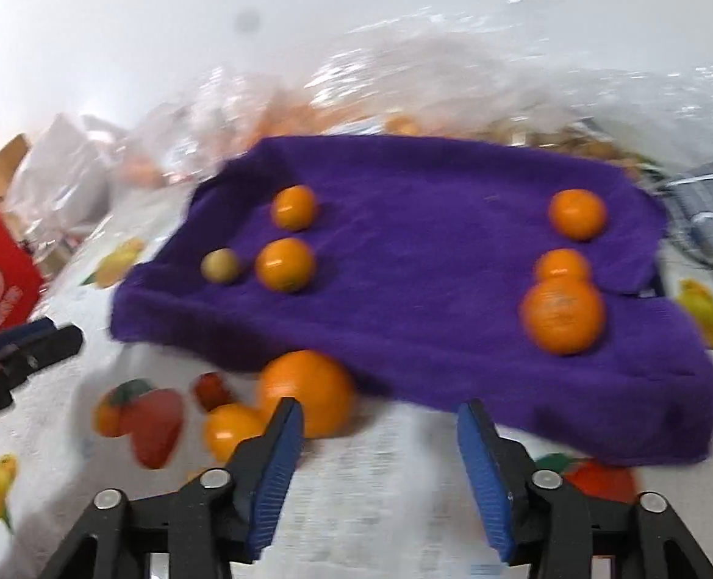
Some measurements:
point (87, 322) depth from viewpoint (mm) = 266
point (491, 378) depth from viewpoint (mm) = 150
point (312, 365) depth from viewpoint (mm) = 164
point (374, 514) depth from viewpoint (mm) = 146
